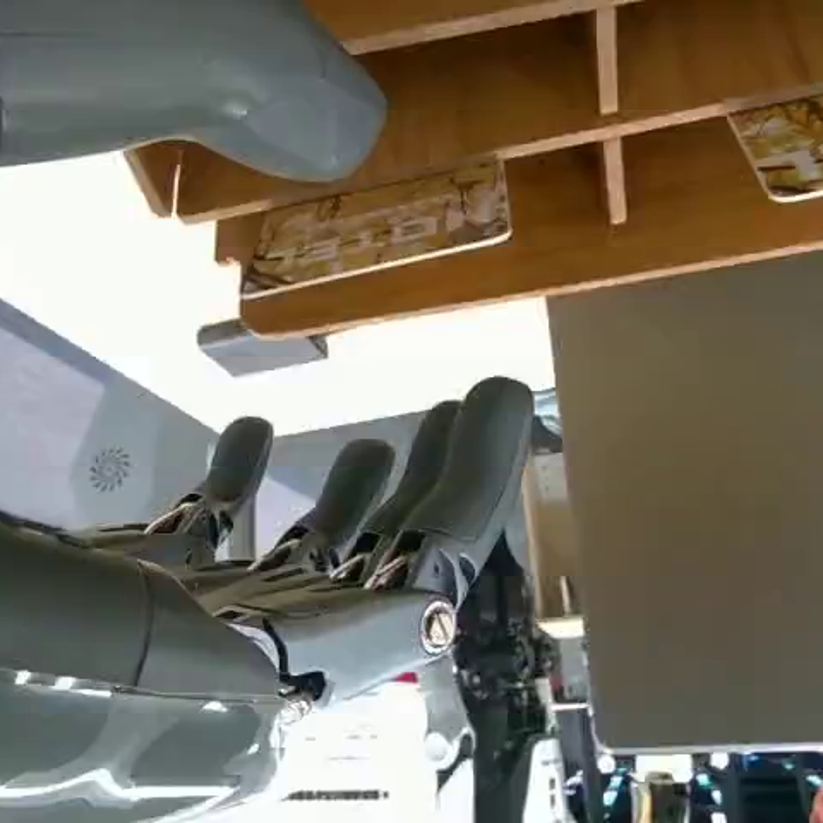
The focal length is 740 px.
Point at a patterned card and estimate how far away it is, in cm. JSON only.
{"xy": [355, 232], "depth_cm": 14.8}
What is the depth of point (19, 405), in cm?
254.1
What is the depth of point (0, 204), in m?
0.34
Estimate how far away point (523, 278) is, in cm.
17.0
